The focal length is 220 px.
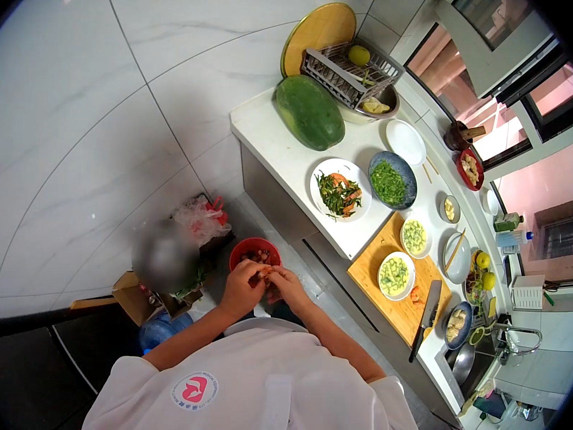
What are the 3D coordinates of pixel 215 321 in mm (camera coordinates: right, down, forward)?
(-137, 207, 380)

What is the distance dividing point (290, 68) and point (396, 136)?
457mm

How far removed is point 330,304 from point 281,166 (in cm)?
121.4

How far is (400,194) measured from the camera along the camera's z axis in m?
0.668

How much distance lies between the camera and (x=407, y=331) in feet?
1.970

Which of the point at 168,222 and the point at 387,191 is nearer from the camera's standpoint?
the point at 387,191

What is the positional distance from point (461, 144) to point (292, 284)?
2.743ft

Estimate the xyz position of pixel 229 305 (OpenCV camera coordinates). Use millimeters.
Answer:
(-114, 181, 407)

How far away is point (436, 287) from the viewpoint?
0.671 meters

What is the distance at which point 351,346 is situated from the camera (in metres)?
0.371

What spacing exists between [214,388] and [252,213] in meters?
1.425

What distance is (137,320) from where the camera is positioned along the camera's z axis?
0.972 m

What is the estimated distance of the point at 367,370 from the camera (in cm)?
32.0

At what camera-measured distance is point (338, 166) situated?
67.7 cm

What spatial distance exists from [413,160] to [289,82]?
0.546 m

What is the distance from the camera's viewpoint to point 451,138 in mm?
673

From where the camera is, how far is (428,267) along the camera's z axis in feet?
2.188

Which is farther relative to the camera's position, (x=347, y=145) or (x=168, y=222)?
(x=168, y=222)

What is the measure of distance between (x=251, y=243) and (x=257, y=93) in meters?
0.878

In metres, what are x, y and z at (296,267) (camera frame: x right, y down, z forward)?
(0.072, 0.369, 1.519)
